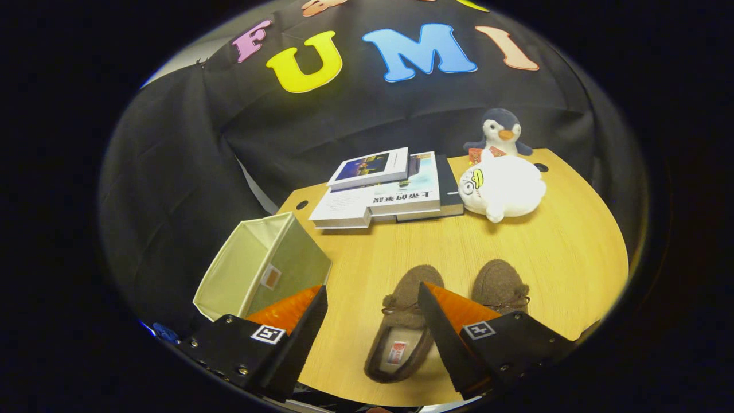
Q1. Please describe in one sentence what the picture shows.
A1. A fisheye view shows a two-fingered gripper above a wooden table holding a pair of brown slippers, a pale green storage box, several books, a penguin plush and a white plush toy, with colorful letters on a black cloth behind them.

Q2. depth of the white round plush toy at 504,186
Round it. Write numbers in words.
A2. Thirty centimetres

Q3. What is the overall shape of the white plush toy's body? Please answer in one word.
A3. Round

Q4. checking depth order, the spot at pixel 350,151 or the small plush penguin at 500,133 nearer the camera?
A4. The small plush penguin at 500,133

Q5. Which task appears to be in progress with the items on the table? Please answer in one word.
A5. Tidying

Q6. Given the spot at pixel 390,267 and the pale green cloth storage box at 261,270, return the one closer to the camera.
A6. The pale green cloth storage box at 261,270

Q7. What distance is the spot at pixel 364,319 from the camera at? Round it. Write numbers in words.
A7. Twenty-eight centimetres

